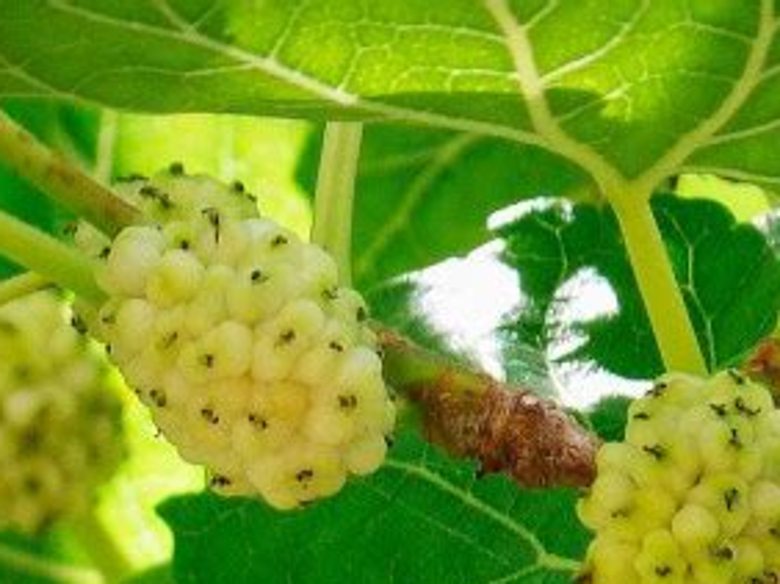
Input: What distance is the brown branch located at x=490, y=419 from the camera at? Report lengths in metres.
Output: around 0.235 m
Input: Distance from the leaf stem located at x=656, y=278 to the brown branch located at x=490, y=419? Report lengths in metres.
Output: around 0.015 m
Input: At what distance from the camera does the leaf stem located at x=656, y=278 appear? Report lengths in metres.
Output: around 0.242 m
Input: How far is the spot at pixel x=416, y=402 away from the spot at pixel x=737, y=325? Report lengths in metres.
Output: around 0.039 m
